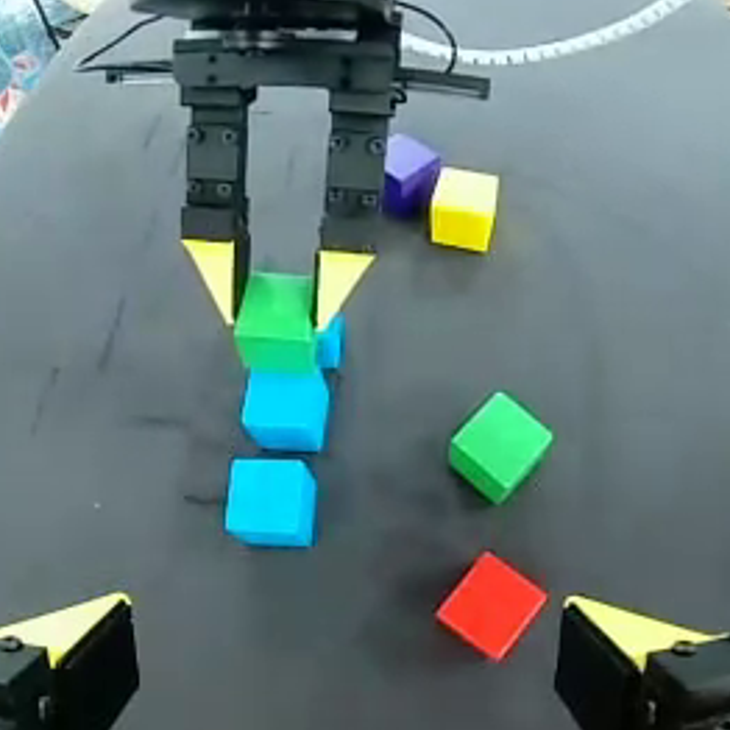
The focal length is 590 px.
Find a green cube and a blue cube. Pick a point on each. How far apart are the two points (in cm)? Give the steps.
Green cube: pixel (500, 447), depth ≈ 22.6 cm
Blue cube: pixel (271, 505), depth ≈ 22.7 cm
Gap across the image ≈ 9.3 cm
Depth gap = 22.7 − 22.6 = 0.1 cm
Distance = √(gap across the image² + depth gap²) = √(9.3² + 0.1²) = 9.3 cm
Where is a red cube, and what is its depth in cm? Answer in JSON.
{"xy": [494, 603], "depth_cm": 20.1}
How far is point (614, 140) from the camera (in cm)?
33.0
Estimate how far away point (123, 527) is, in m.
0.261
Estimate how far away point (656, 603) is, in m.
0.216
